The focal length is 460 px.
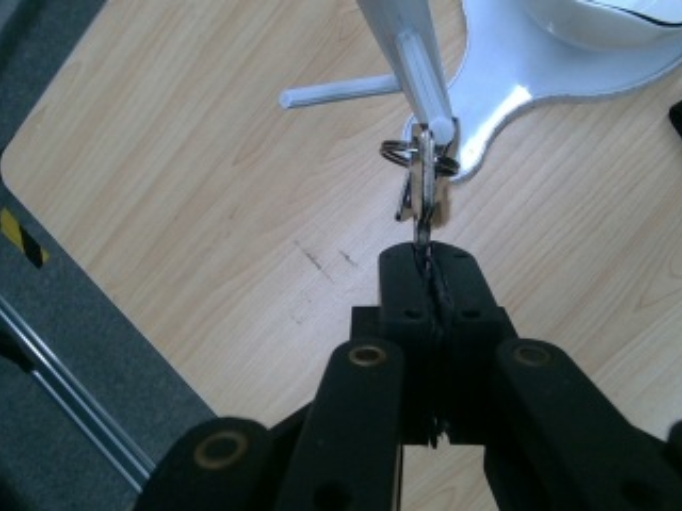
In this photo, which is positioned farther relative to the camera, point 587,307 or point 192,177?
point 192,177

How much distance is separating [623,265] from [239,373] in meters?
0.29

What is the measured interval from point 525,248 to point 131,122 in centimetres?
32.9

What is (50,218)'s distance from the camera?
1.372 feet

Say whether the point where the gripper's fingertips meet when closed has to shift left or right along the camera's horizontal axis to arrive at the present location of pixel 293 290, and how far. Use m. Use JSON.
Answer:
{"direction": "left", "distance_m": 0.054}

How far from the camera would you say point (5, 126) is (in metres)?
1.25

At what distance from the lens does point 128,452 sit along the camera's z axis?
114.7 cm

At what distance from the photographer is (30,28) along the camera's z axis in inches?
48.01

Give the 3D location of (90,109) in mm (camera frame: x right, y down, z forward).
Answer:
(-212, -124, 405)

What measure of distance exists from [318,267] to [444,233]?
0.10 metres

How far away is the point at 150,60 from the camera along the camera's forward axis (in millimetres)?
388

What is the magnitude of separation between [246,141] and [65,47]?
3.661 ft

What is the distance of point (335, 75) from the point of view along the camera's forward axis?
0.34 m

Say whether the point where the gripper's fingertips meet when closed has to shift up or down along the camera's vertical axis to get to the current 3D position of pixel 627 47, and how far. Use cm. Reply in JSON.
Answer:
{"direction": "up", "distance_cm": 12.2}

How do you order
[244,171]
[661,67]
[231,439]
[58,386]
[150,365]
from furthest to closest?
[58,386]
[150,365]
[244,171]
[661,67]
[231,439]

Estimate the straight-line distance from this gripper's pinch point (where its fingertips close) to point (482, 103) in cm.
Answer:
23.4

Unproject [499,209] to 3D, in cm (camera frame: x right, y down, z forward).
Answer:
(11.0, -3.2, 31.2)

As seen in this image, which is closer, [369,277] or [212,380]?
[369,277]

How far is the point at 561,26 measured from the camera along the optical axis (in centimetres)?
24.3

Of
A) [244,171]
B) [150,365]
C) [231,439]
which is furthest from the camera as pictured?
[150,365]

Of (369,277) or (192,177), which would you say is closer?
(369,277)

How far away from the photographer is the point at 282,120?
1.170 feet

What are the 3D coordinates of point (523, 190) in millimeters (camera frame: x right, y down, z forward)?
(125, -45, 308)

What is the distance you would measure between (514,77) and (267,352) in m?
0.27

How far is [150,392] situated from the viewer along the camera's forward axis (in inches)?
44.26

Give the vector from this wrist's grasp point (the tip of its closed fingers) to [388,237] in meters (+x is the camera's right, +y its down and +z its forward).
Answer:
(0.017, -0.020, 0.223)

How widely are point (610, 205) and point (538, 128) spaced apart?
70 mm
